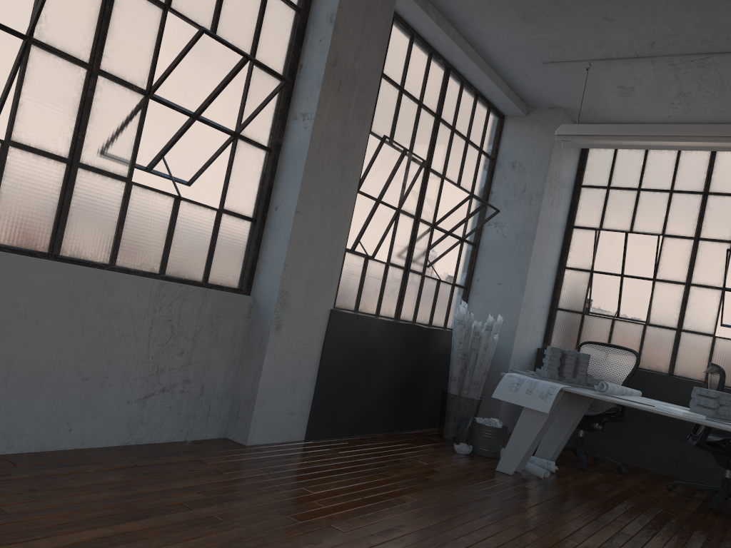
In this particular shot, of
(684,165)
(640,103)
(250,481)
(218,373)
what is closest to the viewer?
(250,481)

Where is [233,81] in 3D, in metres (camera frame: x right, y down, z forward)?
(-0.70, -1.12, 3.38)

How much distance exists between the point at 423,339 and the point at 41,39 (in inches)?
140

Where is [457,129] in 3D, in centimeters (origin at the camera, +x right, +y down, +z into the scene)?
(84, -149, 581)

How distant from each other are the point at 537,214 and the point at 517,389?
93.6 inches

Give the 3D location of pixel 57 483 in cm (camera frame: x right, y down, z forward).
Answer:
(-127, 79, 261)

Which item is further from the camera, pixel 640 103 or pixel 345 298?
pixel 640 103

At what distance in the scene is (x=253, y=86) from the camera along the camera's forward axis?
11.4 ft

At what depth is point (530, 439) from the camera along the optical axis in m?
4.45

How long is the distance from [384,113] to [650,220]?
3.20m

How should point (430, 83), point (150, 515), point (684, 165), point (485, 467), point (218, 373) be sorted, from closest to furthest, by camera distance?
1. point (150, 515)
2. point (218, 373)
3. point (485, 467)
4. point (430, 83)
5. point (684, 165)

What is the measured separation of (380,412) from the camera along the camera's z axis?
16.3ft

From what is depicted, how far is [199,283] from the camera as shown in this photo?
11.9 ft

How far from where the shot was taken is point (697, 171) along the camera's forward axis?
620 centimetres

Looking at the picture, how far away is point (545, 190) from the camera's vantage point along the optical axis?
619 centimetres

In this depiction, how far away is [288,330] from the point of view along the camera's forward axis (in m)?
3.96

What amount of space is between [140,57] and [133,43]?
0.24 ft

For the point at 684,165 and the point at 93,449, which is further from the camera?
the point at 684,165

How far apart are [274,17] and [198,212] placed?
1.29 meters

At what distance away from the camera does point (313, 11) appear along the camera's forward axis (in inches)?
157

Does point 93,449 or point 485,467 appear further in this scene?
point 485,467

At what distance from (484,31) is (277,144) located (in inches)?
82.8

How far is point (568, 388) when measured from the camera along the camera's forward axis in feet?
14.3
